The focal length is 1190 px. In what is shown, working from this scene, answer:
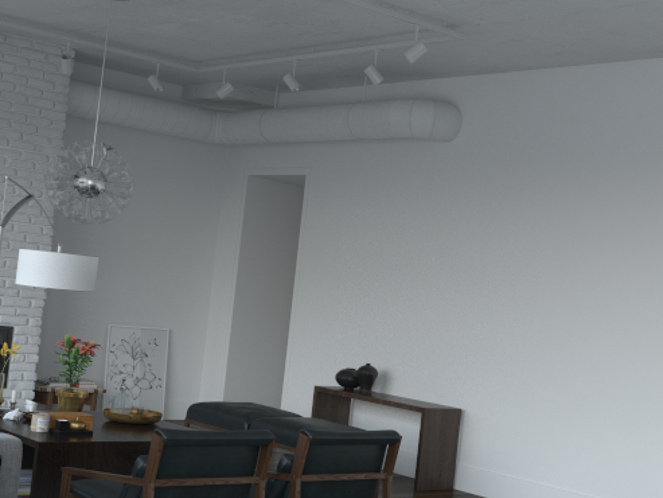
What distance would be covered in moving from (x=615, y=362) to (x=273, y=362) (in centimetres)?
476

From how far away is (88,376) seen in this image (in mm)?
11254

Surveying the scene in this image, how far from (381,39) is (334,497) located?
140 inches

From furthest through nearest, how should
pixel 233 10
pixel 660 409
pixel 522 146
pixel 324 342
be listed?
pixel 324 342 → pixel 522 146 → pixel 233 10 → pixel 660 409

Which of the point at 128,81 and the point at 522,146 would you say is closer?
the point at 522,146

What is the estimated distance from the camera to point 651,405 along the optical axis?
773 cm

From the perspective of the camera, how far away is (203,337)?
1200 centimetres

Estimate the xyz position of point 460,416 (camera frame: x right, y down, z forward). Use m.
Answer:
(0.99, 1.28, 9.04)

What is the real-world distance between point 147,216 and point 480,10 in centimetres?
515

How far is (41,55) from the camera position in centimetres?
1023

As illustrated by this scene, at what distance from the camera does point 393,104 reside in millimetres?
9496

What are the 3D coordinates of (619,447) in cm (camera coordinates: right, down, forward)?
(194, 134, 790)

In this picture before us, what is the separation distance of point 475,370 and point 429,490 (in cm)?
96

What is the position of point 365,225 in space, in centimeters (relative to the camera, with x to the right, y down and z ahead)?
(29, -20, 1026)

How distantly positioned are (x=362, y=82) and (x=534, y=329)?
9.60 feet

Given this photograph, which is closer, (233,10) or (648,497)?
(648,497)

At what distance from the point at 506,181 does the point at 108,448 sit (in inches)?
143

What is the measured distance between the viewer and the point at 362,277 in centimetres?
1021

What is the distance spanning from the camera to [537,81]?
885cm

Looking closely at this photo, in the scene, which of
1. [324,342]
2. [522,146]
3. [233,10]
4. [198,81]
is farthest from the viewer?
[198,81]

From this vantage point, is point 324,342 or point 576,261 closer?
point 576,261

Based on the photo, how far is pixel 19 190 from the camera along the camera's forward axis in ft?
33.3

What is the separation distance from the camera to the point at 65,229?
11064 millimetres
